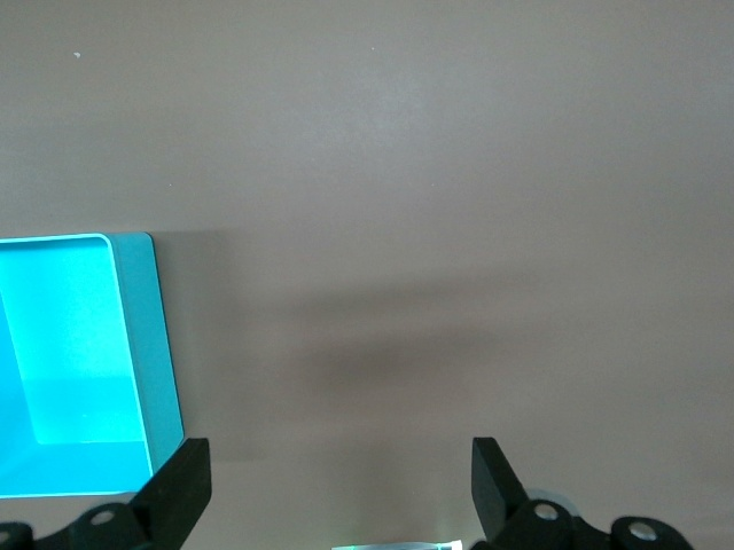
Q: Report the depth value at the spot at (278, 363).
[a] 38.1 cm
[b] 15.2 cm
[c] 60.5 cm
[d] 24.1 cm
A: [c]
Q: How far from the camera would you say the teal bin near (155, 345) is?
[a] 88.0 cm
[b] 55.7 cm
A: [b]
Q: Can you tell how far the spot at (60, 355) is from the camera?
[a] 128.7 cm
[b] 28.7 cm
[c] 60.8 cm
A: [c]
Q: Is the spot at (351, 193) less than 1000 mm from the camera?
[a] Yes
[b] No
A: [a]
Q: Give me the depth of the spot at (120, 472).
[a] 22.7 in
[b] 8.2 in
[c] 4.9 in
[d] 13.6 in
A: [a]
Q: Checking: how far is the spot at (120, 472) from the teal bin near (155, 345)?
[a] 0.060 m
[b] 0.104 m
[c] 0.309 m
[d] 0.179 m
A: [d]
